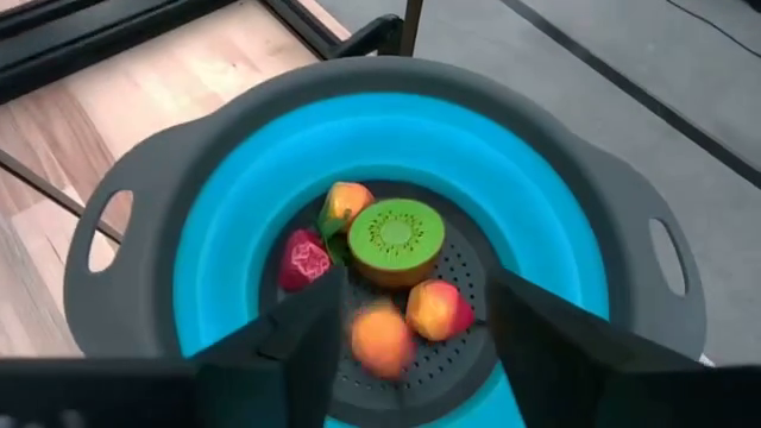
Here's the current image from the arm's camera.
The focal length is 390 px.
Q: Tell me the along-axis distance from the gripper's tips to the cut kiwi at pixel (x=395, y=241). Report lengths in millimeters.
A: 87 millimeters.
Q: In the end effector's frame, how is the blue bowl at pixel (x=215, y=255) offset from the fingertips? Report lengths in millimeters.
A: 86 millimeters left, 22 millimeters down, 62 millimeters forward.
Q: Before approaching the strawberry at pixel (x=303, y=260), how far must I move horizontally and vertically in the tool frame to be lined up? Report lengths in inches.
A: 2.0 inches left, 1.4 inches down.
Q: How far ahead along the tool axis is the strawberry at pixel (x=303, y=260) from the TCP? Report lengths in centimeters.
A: 8.2 centimeters.
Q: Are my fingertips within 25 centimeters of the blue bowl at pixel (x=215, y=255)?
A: Yes.
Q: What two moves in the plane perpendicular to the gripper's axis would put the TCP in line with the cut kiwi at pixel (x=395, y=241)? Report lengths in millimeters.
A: 4 millimeters left, 27 millimeters down.
